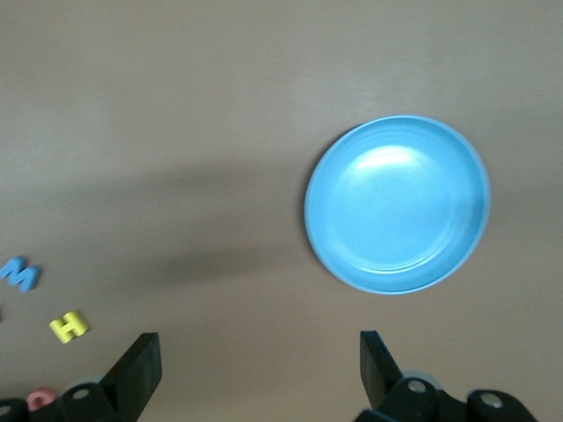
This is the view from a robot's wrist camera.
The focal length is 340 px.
According to the wrist camera, the blue plate @ (398, 200) sits relative to the claw's center line at 4.8 cm up.
The horizontal offset in the image from the tool tip to the blue plate @ (398, 200) is 14.3 cm to the right.
